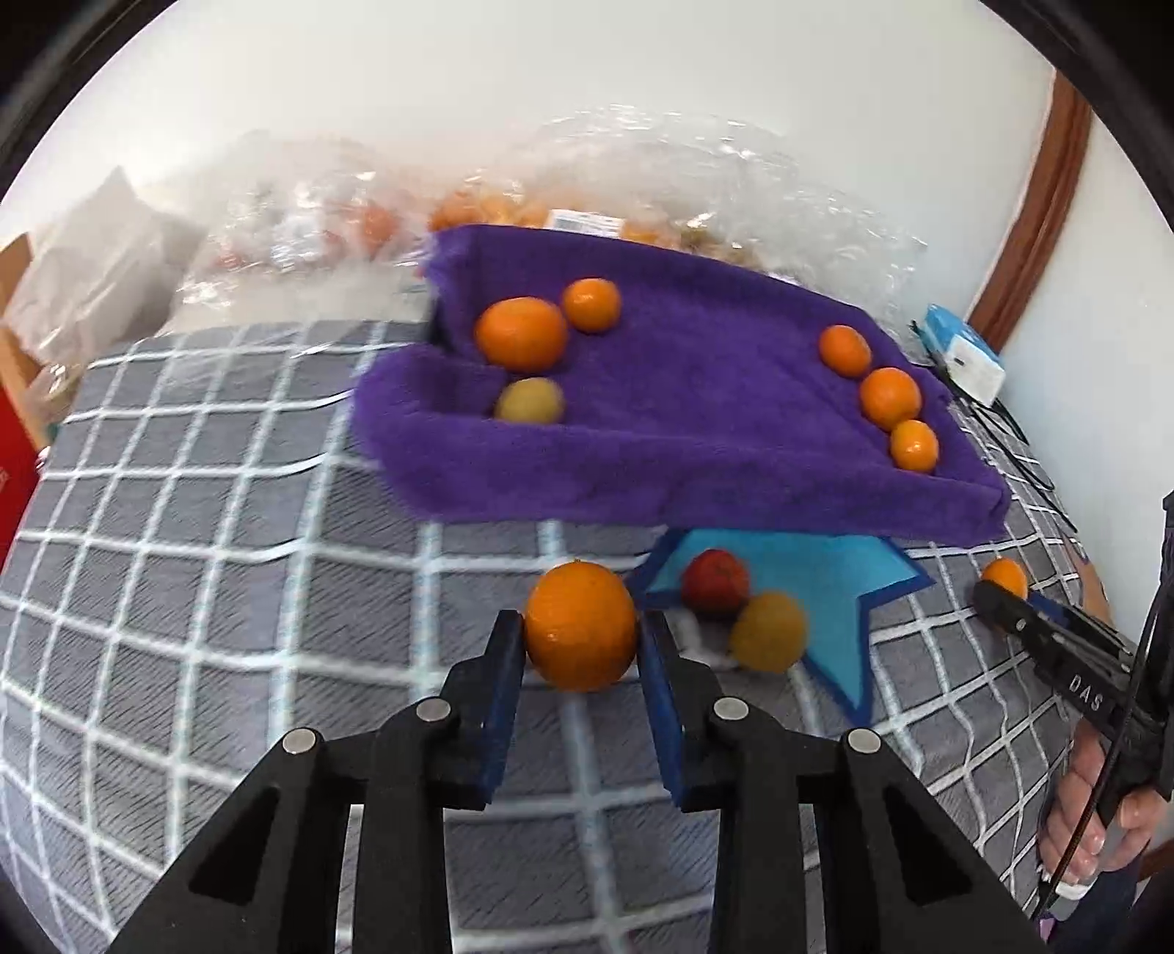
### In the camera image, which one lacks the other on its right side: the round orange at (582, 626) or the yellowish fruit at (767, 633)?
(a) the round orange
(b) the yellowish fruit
b

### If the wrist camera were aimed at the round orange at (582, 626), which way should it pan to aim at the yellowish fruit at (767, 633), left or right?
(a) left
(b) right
b

